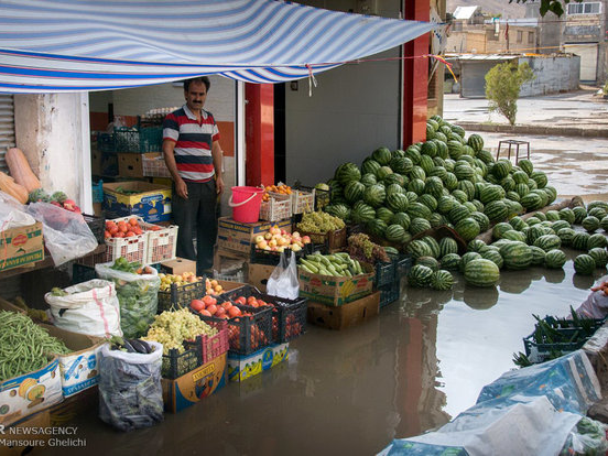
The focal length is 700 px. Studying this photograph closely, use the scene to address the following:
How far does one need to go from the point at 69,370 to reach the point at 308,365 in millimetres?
2054

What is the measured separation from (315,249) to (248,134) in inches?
79.3

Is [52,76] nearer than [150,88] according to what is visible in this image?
Yes

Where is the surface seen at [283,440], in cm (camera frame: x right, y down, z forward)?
(-13, 140, 464)

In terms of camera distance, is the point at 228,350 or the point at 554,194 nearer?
the point at 228,350

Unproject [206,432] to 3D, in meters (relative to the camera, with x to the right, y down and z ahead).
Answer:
(-0.65, 1.36, 4.68)

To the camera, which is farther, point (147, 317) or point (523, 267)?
point (523, 267)

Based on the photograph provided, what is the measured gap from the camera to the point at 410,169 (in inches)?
389

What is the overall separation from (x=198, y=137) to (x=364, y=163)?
3.42m

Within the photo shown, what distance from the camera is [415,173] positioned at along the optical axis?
9833 mm

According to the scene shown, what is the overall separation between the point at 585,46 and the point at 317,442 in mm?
48079

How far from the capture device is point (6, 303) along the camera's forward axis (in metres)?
5.24

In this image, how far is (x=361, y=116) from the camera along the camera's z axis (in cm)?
1083

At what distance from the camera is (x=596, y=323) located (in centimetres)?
552

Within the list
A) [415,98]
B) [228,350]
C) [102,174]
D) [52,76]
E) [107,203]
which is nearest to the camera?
[52,76]

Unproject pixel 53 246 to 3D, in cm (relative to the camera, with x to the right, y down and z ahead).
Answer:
(-191, 14, 534)

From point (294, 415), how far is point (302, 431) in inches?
9.0

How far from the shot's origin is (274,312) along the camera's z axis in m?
5.76

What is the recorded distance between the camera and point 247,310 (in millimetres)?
5690

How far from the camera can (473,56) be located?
34607 millimetres

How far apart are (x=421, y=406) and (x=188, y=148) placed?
11.8 ft

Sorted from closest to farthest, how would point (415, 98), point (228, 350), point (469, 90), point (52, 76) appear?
point (52, 76) < point (228, 350) < point (415, 98) < point (469, 90)

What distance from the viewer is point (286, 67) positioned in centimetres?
643
